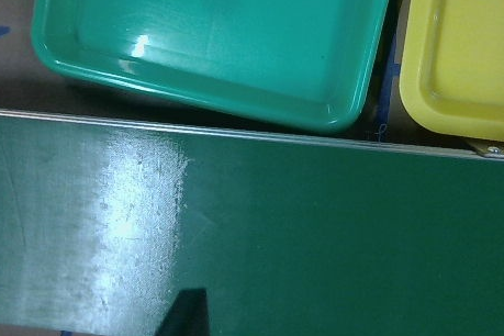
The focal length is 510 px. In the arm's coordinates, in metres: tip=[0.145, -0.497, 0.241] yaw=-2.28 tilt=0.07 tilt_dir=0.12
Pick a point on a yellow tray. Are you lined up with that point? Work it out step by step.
Yellow tray: at (499, 68)
Where the gripper would land: (354, 184)
Gap right in the image ≈ 0.110 m
Gap up in the image ≈ 0.075 m
Image right, in the arm's axes = (cos(yaw), sin(yaw)) = (cos(-2.28), sin(-2.28)) = (-0.651, -0.759)
Image up, in the arm's axes = (-sin(yaw), cos(yaw)) = (0.759, -0.651)
Move = gap right × image right + gap up × image up = 0.110 × (-0.651, -0.759) + 0.075 × (0.759, -0.651) = (-0.015, -0.132) m
New position = tip + move = (0.145, -0.497) + (-0.015, -0.132) = (0.130, -0.629) m
Distance to move = √((-0.015)² + (-0.132)²) = 0.133 m
Lined up (within 0.02 m)? 0.133 ≥ 0.02, so no
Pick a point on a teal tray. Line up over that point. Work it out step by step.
Teal tray: at (269, 38)
Where the gripper would land: (354, 184)
Gap right in the image ≈ -0.063 m
Gap up in the image ≈ 0.101 m
Image right, in the arm's axes = (cos(yaw), sin(yaw)) = (cos(-2.28), sin(-2.28)) = (-0.651, -0.759)
Image up, in the arm's axes = (-sin(yaw), cos(yaw)) = (0.759, -0.651)
Move = gap right × image right + gap up × image up = -0.063 × (-0.651, -0.759) + 0.101 × (0.759, -0.651) = (0.118, -0.018) m
New position = tip + move = (0.145, -0.497) + (0.118, -0.018) = (0.263, -0.515) m
Distance to move = √(0.118² + (-0.018)²) = 0.119 m
Lined up to begin with (within 0.02 m)? 0.119 ≥ 0.02, so no
